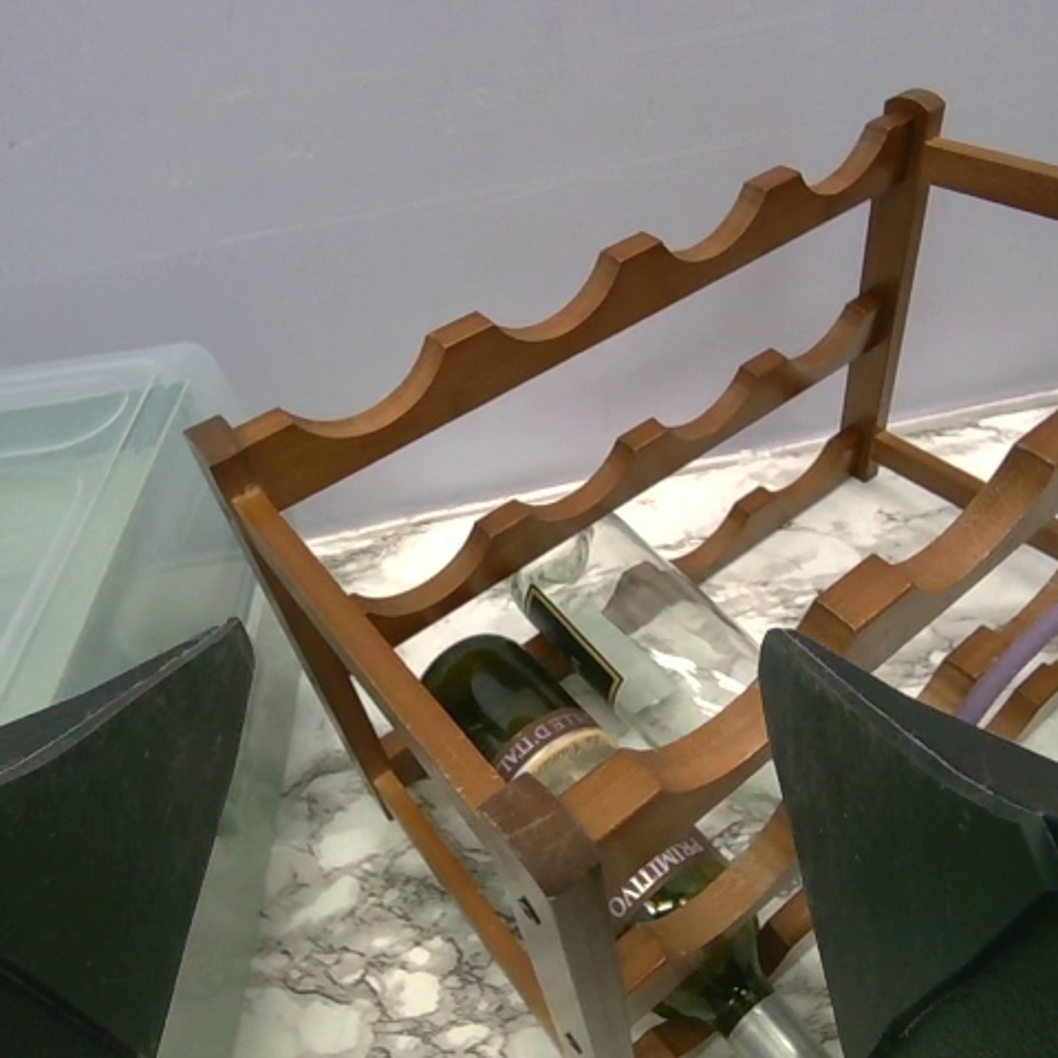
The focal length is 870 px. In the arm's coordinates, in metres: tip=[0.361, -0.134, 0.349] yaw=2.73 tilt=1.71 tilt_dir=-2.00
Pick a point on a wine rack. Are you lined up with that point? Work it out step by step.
Wine rack: pixel (587, 979)
Where the gripper would land if it went straight down: (543, 836)
Gap right in the picture ~ 0.005 m
Gap up in the picture ~ -0.008 m
Picture right, in the arm's axes = (cos(yaw), sin(yaw)) = (cos(2.73), sin(2.73)) = (-0.916, 0.400)
Picture up, in the arm's axes = (-sin(yaw), cos(yaw)) = (-0.400, -0.916)
Move = gap right * picture right + gap up * picture up = 0.005 * (-0.916, 0.400) + (-0.008) * (-0.400, -0.916) = (-0.001, 0.009) m
Goal = tip + move = (0.361, -0.134) + (-0.001, 0.009) = (0.360, -0.125) m
Distance to move = sqrt((-0.001)**2 + 0.009**2) = 0.009 m
Lined up (within 0.02 m)? 0.009 < 0.02, so yes
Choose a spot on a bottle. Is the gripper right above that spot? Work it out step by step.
Bottle: pixel (494, 688)
Where the gripper would land if it went straight down: (543, 836)
Gap right in the picture ~ -0.039 m
Gap up in the picture ~ 0.157 m
Picture right, in the arm's axes = (cos(yaw), sin(yaw)) = (cos(2.73), sin(2.73)) = (-0.916, 0.400)
Picture up, in the arm's axes = (-sin(yaw), cos(yaw)) = (-0.400, -0.916)
Move = gap right * picture right + gap up * picture up = -0.039 * (-0.916, 0.400) + 0.157 * (-0.400, -0.916) = (-0.027, -0.159) m
Goal = tip + move = (0.361, -0.134) + (-0.027, -0.159) = (0.334, -0.293) m
Distance to move = sqrt((-0.027)**2 + (-0.159)**2) = 0.161 m
Lined up (within 0.02 m)? 0.161 >= 0.02, so no
